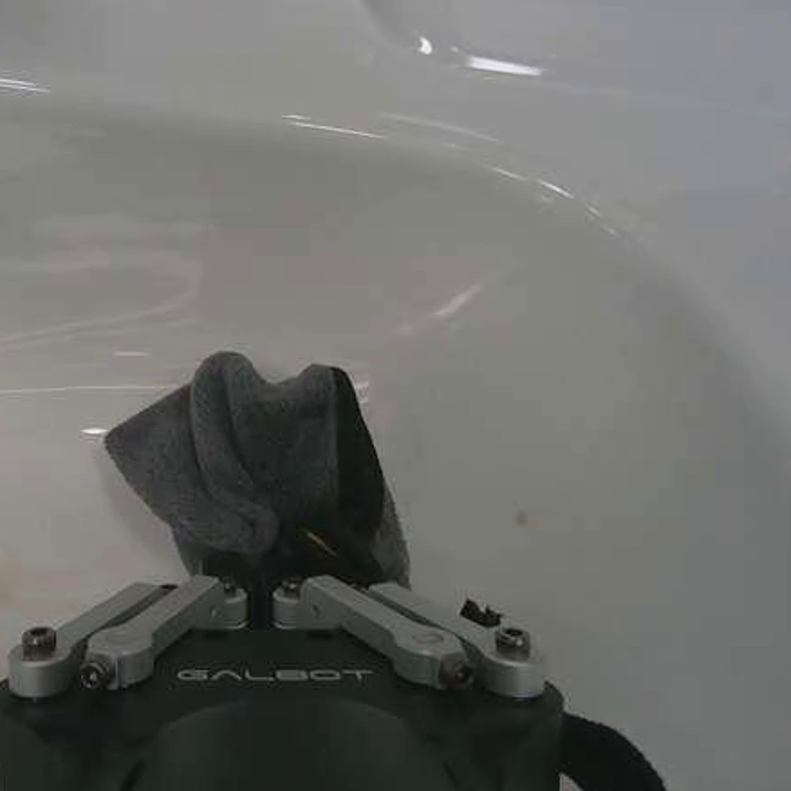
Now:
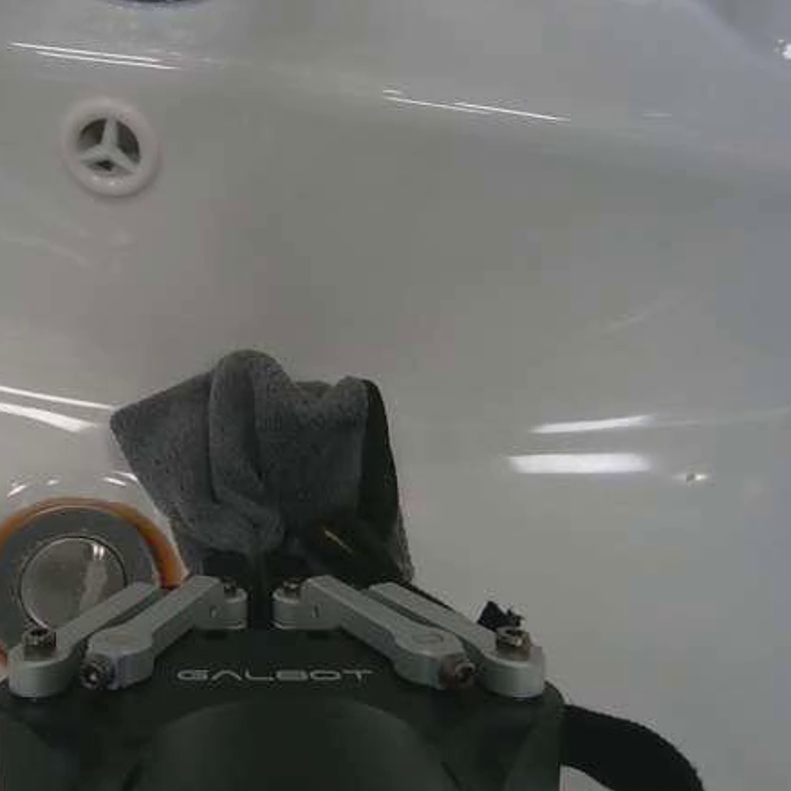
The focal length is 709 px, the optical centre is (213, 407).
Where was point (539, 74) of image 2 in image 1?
[194, 66]
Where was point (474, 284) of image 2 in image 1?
[151, 257]
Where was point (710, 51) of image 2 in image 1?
[360, 43]
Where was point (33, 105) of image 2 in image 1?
out of view
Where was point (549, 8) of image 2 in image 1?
[225, 1]
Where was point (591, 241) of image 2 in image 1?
[243, 216]
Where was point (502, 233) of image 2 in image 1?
[166, 211]
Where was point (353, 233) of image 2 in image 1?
[35, 214]
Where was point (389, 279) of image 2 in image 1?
[76, 254]
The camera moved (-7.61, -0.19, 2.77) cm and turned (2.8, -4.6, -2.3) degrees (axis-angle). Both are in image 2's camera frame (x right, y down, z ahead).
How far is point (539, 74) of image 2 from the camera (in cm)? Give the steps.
In image 1: (194, 66)
Lens distortion: small
Without the rotation = (194, 66) rotated by (-2.8, 4.6, 2.3) degrees = (264, 108)
Shift in x = 264 - 539 = -275 px
Pixels from centre = 264 - 213 = 51 px
Depth = (focal length * move right - pixels from centre * move ahead) / shift = (709 * (-7.61) - 51 * 2.77) / (-275) = (-5395.49 - 141.27) / (-275) = -5536.76 / (-275) = 20.1 cm
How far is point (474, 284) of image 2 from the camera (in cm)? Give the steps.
In image 1: (151, 257)
Lens distortion: small
Without the rotation = (151, 257) rotated by (-2.8, 4.6, 2.3) degrees = (214, 292)
Shift in x = 214 - 474 = -260 px
Pixels from centre = 214 - 213 = 1 px
Depth = (focal length * move right - pixels from centre * move ahead) / shift = (709 * (-7.61) - 1 * 2.77) / (-260) = (-5395.49 - 2.77) / (-260) = -5398.26 / (-260) = 20.8 cm
